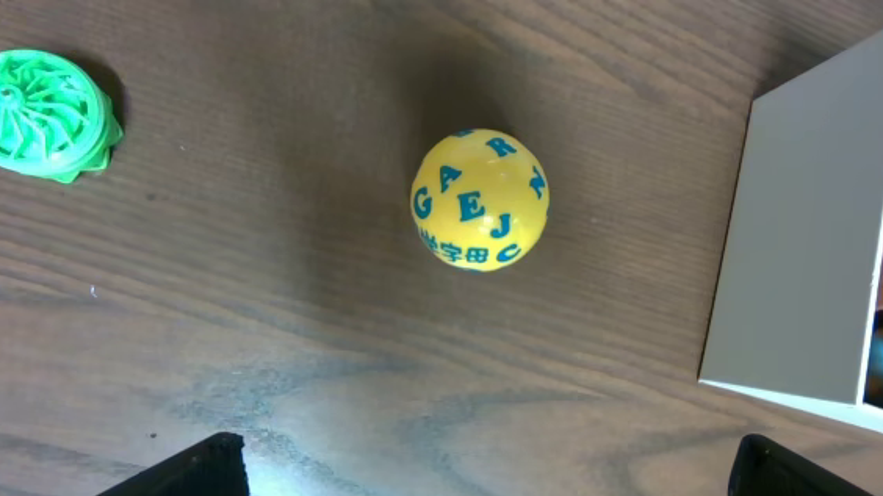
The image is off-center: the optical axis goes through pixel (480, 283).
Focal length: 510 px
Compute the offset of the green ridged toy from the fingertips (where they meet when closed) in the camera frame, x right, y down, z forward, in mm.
-179, -98, 114
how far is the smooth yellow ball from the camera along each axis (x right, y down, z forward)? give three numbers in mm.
0, -39, 213
